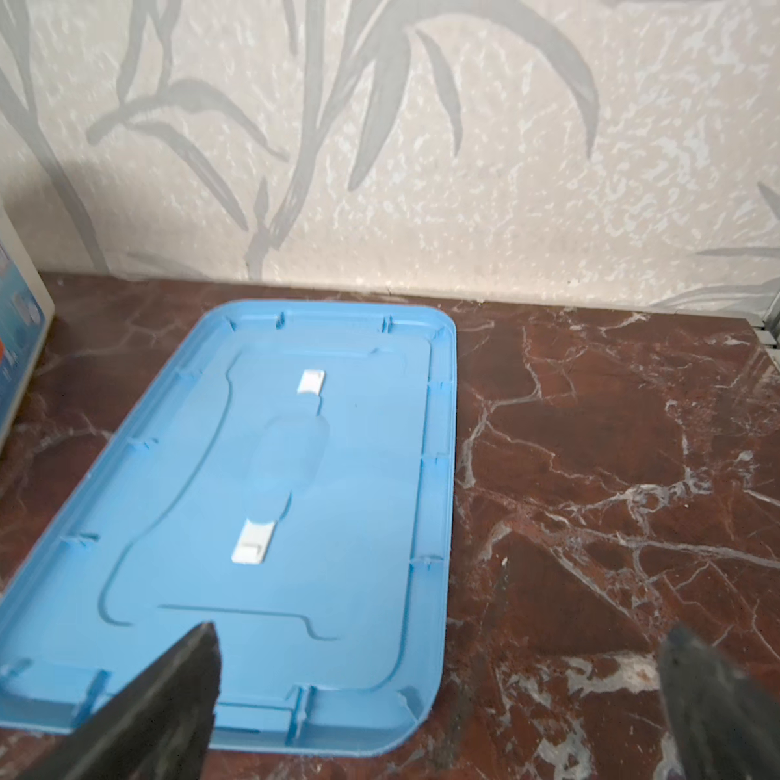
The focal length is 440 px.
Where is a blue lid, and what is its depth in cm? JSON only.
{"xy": [257, 510], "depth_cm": 29.4}
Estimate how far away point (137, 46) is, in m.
0.41
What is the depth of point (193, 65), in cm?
41.0
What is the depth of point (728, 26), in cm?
34.9
